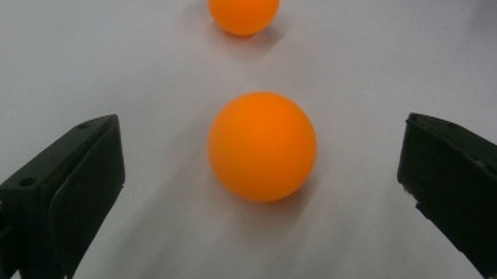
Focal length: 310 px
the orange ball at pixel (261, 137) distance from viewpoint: 10.0 cm
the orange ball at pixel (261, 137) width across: 3.7 cm
